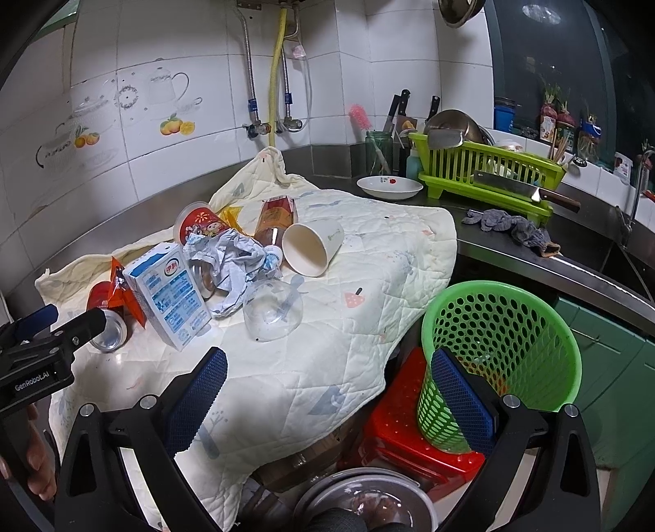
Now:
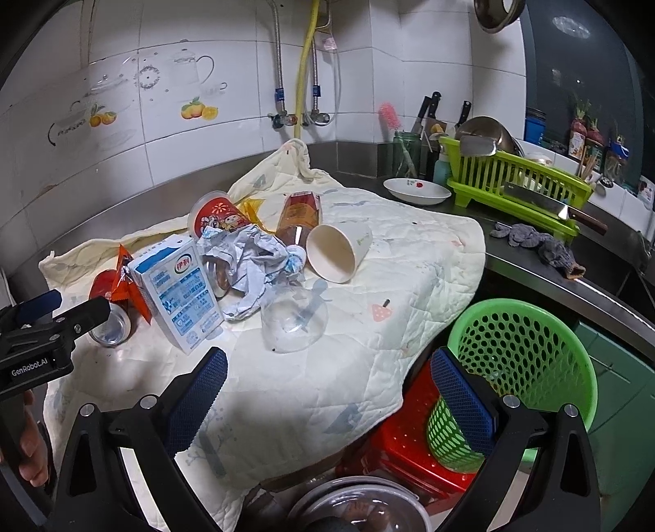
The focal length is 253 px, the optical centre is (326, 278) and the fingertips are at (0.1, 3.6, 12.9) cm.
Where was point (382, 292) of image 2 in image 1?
[355, 282]
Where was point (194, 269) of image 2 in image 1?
[181, 271]
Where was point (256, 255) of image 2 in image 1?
[237, 256]
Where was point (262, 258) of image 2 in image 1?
[242, 258]
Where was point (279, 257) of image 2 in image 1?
[257, 256]
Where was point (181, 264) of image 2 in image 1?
[169, 268]
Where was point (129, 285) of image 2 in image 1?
[123, 292]
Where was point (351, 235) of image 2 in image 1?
[321, 232]
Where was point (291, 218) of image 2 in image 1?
[267, 221]
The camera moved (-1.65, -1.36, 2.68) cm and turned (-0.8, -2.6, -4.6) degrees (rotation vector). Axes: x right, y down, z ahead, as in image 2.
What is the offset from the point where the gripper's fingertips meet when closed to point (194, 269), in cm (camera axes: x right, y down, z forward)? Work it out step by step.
In image 1: (181, 271)
Lens distortion: too large to triangulate
Depth ≈ 21.9 cm
Right of the camera ≈ -12.7 cm
Down from the camera ≈ -0.9 cm
From the fingertips = (right, down, depth) - fingertips = (-12.7, -0.9, 21.9) - (0.1, 3.6, 12.9) = (-12.8, -4.5, 9.0) cm
Between the fingers? no
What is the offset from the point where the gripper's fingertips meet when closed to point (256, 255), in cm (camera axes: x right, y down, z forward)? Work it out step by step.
In image 1: (237, 256)
Lens distortion: small
Corrected for the turn = (237, 256) rotated by (0.8, 2.6, 4.6) degrees = (252, 246)
Parallax in y = 246 - 255 = -9 px, too small to triangulate
Depth ≈ 28.1 cm
Right of the camera ≈ -8.0 cm
Down from the camera ≈ -2.7 cm
From the fingertips = (right, down, depth) - fingertips = (-8.0, -2.7, 28.1) - (0.1, 3.6, 12.9) = (-8.1, -6.3, 15.2) cm
Between the fingers? no
